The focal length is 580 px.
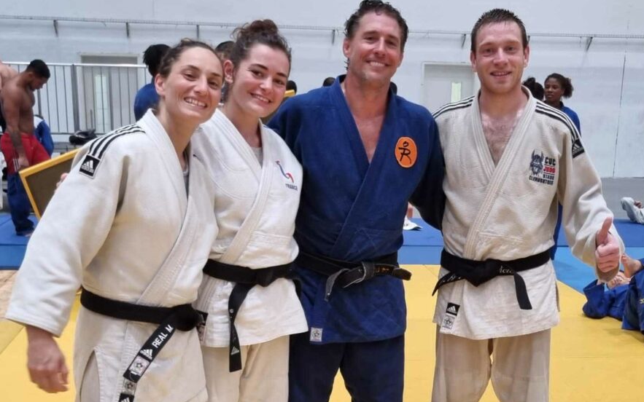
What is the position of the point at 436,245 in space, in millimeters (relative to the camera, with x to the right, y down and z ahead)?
(1233, 475, 6233)

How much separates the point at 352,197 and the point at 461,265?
0.52 m

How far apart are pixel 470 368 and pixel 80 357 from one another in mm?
1424

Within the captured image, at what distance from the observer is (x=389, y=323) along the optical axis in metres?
2.05

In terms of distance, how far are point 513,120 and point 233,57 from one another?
1055 millimetres

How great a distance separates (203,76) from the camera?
1.59 metres

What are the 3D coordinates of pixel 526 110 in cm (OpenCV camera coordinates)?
(75, -33, 214)

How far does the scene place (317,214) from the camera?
2.00 m

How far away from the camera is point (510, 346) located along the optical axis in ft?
7.32

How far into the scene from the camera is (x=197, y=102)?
1.57 meters

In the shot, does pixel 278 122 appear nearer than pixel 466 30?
Yes

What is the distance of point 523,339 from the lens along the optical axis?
2201 mm

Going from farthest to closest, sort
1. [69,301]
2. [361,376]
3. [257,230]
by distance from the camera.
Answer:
1. [361,376]
2. [257,230]
3. [69,301]

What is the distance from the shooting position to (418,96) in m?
11.0

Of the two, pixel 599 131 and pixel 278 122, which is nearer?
pixel 278 122

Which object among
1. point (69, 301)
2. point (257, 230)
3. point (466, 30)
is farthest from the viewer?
point (466, 30)

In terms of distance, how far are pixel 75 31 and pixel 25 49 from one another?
890mm

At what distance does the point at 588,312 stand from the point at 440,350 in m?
2.40

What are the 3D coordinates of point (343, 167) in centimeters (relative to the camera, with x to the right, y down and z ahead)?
(7, -12, 198)

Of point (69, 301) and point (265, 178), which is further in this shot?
point (265, 178)

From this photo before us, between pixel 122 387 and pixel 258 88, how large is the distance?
95 cm

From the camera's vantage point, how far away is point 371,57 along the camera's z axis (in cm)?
202

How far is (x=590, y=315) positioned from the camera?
416 centimetres
